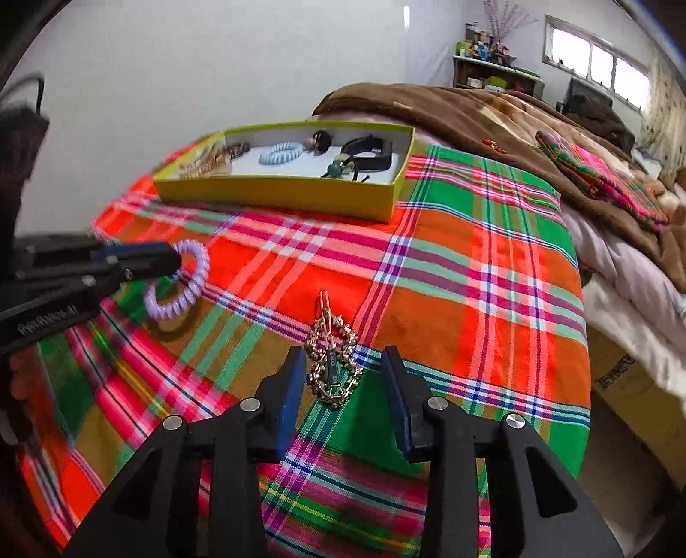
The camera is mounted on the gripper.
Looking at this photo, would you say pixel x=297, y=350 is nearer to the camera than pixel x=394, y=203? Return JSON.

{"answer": true}

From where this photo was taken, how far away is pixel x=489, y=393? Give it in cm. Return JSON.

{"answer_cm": 10.6}

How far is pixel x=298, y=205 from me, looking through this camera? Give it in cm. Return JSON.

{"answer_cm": 20.3}

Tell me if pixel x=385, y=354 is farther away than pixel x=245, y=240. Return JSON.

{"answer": false}

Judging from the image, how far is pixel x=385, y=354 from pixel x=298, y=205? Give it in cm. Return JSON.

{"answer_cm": 14.4}

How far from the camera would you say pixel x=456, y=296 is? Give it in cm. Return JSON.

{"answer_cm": 14.4}

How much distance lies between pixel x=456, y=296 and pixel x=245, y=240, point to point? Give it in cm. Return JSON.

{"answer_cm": 15.3}

